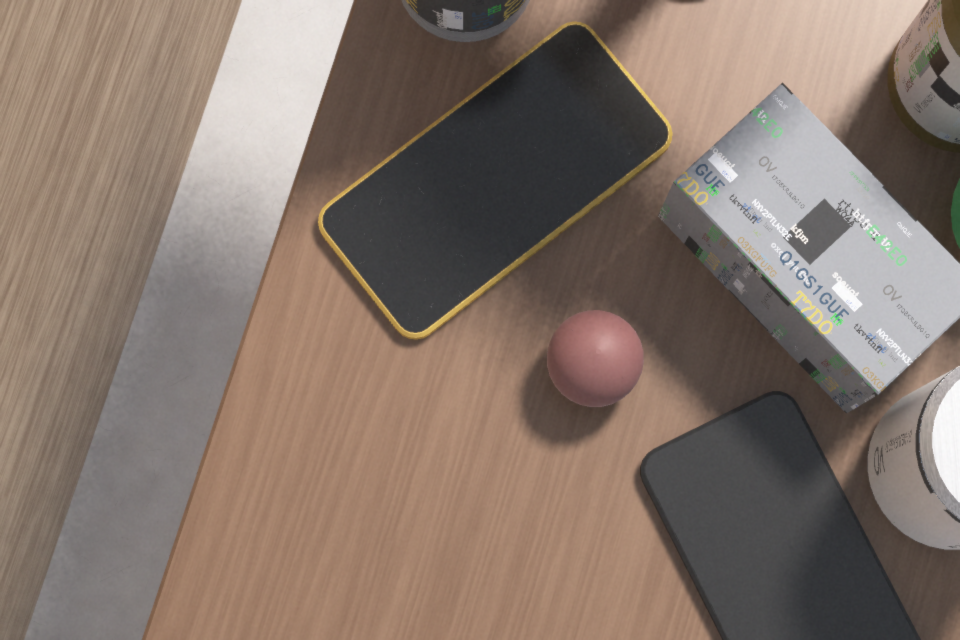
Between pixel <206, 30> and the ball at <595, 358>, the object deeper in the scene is pixel <206, 30>.
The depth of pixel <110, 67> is 144.7 centimetres.
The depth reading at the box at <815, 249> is 82.0 centimetres.
